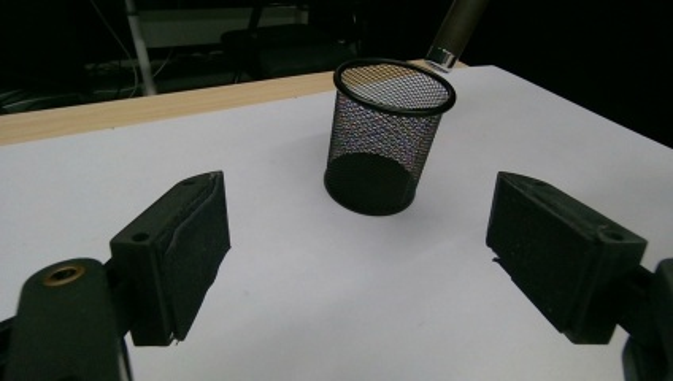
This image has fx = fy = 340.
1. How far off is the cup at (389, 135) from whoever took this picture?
0.238 meters.
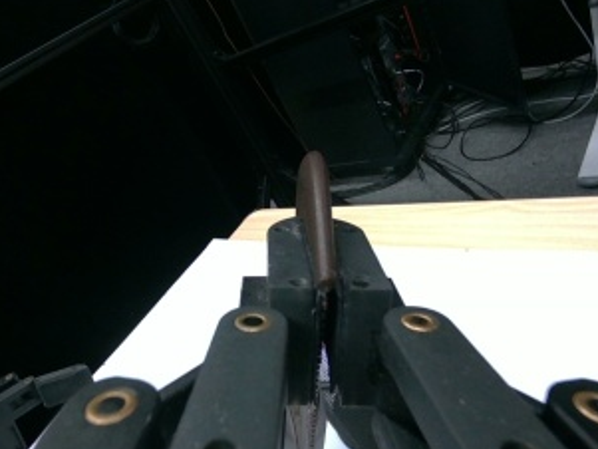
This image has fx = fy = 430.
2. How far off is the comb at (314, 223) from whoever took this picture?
0.097 meters.
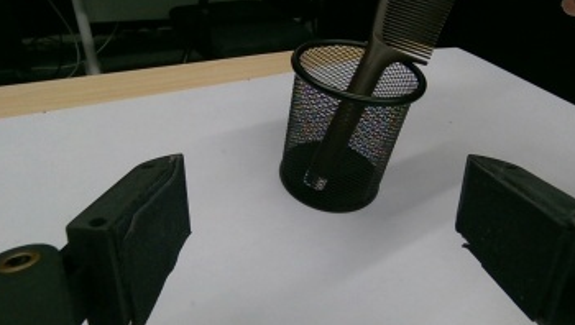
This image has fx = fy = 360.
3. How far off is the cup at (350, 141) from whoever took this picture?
0.229 meters.
